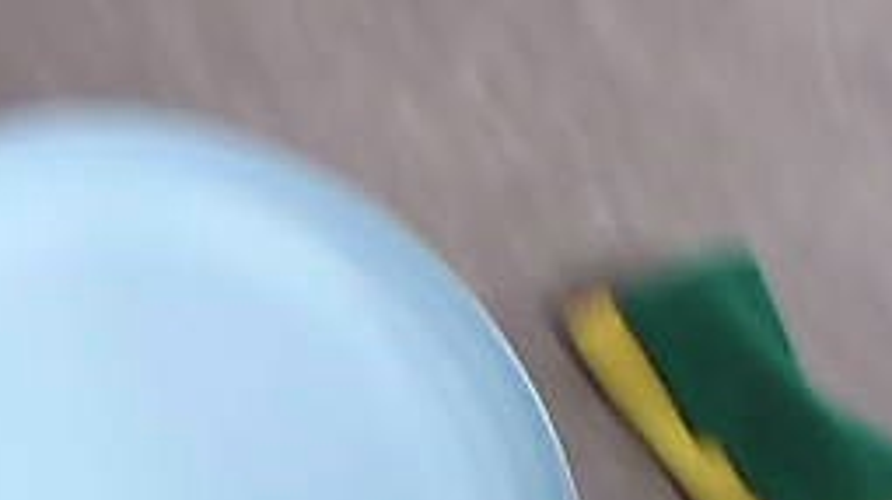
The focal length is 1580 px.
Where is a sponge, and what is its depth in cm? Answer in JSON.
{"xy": [757, 424], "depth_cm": 45.4}
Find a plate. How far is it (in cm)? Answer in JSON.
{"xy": [183, 438], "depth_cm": 40.1}
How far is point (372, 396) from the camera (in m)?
0.436
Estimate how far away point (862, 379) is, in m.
0.556
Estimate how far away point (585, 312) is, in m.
0.497
